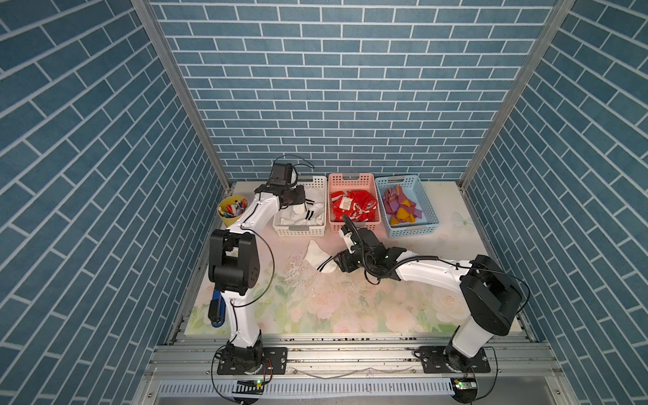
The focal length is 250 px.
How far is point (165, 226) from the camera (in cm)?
82.1
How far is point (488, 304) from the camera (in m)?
0.458
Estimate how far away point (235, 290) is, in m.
0.558
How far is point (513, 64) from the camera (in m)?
0.844
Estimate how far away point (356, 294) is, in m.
0.889
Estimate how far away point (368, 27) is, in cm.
75.6
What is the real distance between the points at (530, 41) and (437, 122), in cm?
35.4
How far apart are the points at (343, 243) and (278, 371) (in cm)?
48.7
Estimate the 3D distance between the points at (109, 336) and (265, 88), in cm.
85.9
